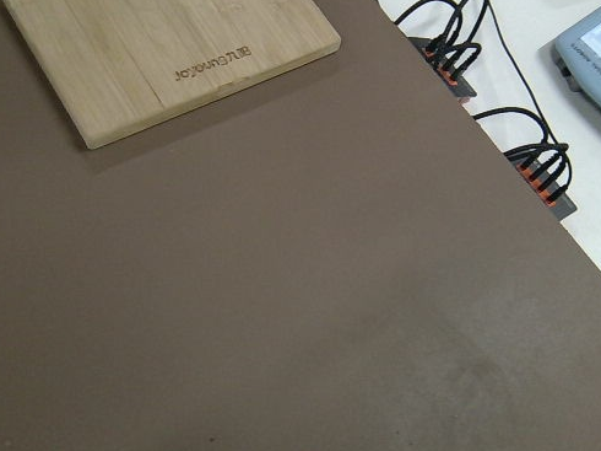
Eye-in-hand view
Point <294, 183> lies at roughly 0.466 m from the camera.
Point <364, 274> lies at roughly 0.442 m from the camera.
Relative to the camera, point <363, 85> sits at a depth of 0.520 m.
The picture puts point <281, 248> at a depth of 0.440 m.
